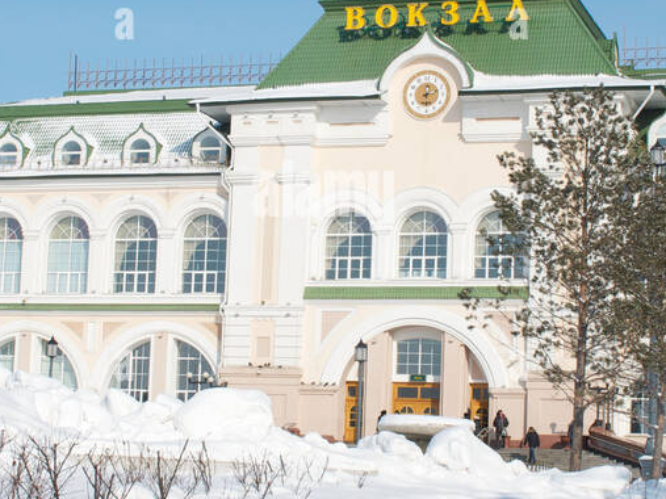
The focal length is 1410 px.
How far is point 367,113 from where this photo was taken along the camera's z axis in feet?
153

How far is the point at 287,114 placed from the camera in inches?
1855

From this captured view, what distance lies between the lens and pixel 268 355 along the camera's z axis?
150 ft

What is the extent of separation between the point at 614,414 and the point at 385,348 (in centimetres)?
756

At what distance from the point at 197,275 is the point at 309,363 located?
6327mm

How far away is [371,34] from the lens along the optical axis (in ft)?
156

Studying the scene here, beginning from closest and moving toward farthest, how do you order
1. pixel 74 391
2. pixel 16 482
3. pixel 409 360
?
pixel 16 482
pixel 74 391
pixel 409 360

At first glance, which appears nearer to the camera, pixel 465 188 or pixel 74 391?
pixel 74 391

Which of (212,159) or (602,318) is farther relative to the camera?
(212,159)

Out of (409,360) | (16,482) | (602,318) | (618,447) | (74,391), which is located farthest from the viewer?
(409,360)

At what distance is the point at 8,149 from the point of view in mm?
52656

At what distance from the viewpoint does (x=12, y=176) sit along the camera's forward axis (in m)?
51.2

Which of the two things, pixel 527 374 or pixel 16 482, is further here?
pixel 527 374

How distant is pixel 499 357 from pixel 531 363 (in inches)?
42.9

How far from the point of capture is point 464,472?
21.7 metres

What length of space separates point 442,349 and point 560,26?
36.1ft

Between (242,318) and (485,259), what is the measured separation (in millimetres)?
8239

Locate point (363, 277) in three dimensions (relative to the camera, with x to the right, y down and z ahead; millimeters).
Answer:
(982, 918, 45847)

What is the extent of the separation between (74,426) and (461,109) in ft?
90.7

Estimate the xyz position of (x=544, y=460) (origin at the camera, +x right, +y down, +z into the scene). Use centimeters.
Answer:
(560, 558, 3729)

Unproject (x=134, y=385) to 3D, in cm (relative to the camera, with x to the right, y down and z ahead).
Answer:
(-697, 477, 4936)

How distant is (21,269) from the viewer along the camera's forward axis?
51137mm

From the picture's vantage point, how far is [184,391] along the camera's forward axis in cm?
4866
